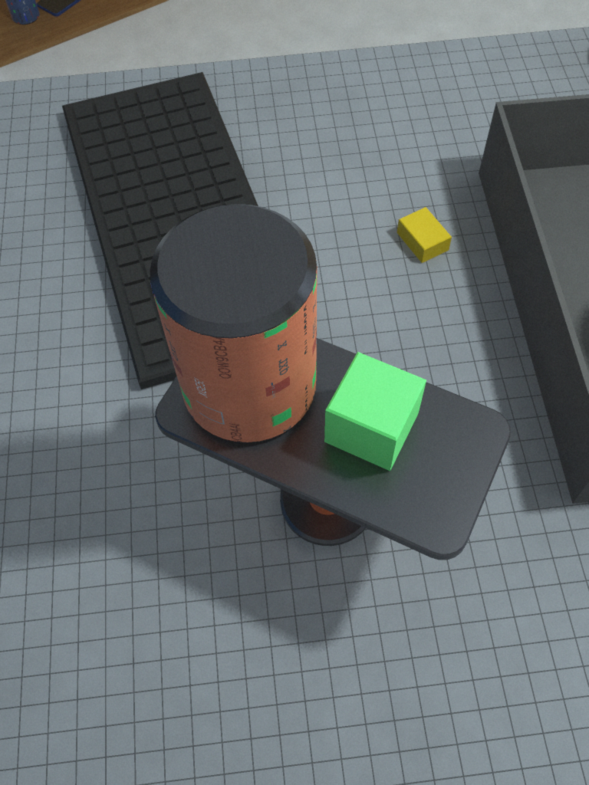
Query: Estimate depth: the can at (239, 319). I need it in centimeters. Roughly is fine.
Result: Approx. 34 cm
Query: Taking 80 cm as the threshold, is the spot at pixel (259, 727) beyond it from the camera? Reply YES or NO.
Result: NO
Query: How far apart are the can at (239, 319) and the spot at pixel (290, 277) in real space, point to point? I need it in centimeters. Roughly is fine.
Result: Approx. 3 cm
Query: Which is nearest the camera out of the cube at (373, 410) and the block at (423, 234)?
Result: The cube
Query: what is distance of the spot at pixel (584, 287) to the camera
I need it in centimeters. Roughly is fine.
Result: Approx. 62 cm
